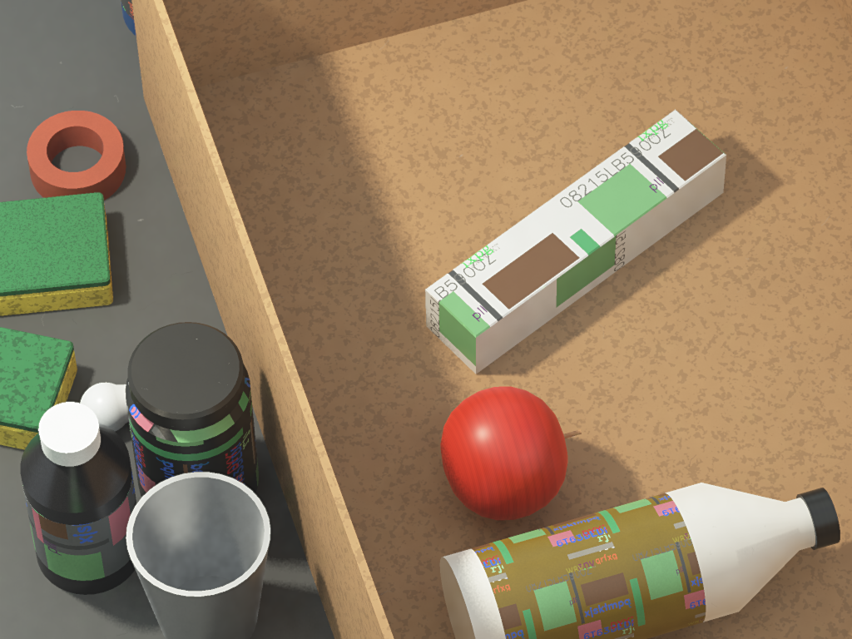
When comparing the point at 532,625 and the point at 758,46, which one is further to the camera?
the point at 758,46

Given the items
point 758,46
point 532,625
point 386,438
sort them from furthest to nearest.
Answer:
1. point 758,46
2. point 386,438
3. point 532,625

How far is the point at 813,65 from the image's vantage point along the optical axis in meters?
2.238

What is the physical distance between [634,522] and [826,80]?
1.174 feet

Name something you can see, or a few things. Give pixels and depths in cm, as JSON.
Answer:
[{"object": "jar", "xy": [190, 406], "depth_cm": 198.7}, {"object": "cup", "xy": [200, 555], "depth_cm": 204.4}]

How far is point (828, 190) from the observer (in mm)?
2190

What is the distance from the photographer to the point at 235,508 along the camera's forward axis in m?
2.007

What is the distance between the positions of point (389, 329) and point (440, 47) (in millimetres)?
195

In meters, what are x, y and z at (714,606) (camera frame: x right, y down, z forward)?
(0.147, 0.146, 2.000)

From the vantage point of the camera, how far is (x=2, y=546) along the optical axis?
2.074 m

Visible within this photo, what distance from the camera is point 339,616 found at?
1.997 metres

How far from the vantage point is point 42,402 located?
6.861 ft

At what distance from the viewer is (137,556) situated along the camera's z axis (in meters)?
1.984

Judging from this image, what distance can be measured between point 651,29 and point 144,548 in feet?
1.532

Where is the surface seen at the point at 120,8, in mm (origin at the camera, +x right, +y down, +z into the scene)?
(-177, -180, 2272)

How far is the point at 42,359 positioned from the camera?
6.910 feet

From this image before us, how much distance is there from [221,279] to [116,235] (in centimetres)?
10.6

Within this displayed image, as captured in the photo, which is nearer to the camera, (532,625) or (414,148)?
(532,625)
